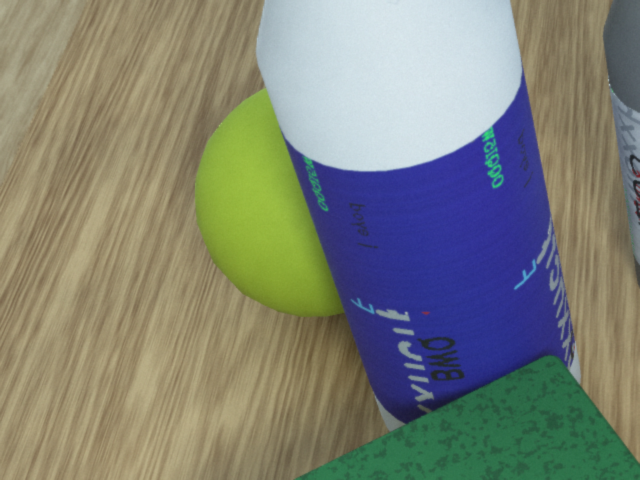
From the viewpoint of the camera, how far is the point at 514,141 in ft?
1.18

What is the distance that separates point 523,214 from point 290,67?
0.08 m

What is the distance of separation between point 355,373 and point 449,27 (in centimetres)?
16.4

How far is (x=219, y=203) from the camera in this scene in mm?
448

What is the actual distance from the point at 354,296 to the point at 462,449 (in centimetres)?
5.0

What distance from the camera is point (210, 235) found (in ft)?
1.50

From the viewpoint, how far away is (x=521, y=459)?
14.82 inches

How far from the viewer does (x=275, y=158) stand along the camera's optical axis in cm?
43.9

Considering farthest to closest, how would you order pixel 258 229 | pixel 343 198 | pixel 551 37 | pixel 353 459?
pixel 551 37
pixel 258 229
pixel 353 459
pixel 343 198

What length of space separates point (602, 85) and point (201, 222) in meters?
0.17

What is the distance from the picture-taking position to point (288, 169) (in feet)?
1.43

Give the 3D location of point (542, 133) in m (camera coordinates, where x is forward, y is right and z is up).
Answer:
(0.523, 0.081, 0.039)

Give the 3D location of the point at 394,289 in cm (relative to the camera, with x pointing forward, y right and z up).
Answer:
(37.7, 1.9, -1.3)

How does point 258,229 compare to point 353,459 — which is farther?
point 258,229

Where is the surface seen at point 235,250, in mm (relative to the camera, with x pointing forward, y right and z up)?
(448, -26, -3)

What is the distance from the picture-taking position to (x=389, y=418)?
434 millimetres

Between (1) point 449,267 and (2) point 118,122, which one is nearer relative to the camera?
(1) point 449,267

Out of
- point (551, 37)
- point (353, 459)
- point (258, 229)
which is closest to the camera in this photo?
point (353, 459)

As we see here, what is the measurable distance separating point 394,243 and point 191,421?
0.13 m

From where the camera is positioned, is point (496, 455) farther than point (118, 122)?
No

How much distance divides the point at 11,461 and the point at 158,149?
0.15 metres

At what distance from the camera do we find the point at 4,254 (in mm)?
550

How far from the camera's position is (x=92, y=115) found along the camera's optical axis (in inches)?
23.62
